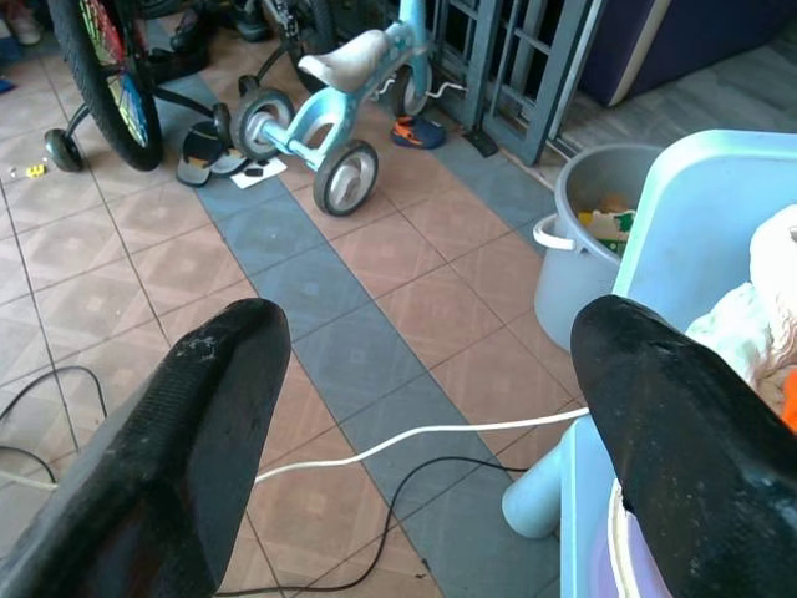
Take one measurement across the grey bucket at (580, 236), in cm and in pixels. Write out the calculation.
True size: about 35.6 cm
Endpoints: (546, 332), (613, 145)
Apparent size = sqrt((613 - 546)^2 + (332 - 145)^2) = 199 px
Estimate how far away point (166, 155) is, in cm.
123.7
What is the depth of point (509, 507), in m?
0.78
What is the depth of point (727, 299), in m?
0.31
